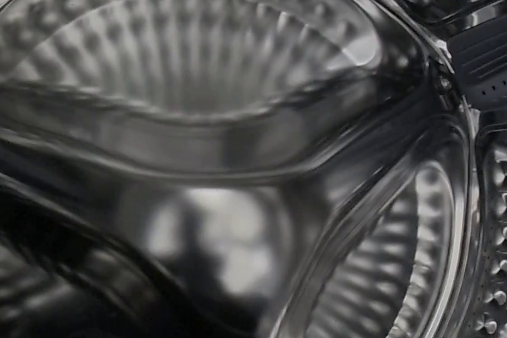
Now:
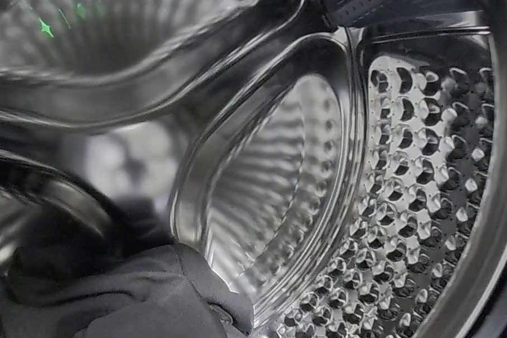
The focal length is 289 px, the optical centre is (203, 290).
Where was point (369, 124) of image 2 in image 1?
[487, 225]
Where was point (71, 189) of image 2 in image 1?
[122, 267]
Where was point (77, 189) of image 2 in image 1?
[132, 268]
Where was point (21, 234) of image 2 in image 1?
[38, 317]
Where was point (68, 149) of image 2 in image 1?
[127, 210]
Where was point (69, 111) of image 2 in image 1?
[135, 158]
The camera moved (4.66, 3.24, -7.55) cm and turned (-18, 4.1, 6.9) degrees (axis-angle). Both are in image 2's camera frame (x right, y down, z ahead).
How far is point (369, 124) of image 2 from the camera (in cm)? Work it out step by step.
Match in image 1: (487, 225)
Lens distortion: too large to triangulate
Depth ≈ 23.5 cm
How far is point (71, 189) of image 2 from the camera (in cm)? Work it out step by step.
Match in image 1: (122, 267)
Lens distortion: too large to triangulate
Depth ≈ 21.8 cm
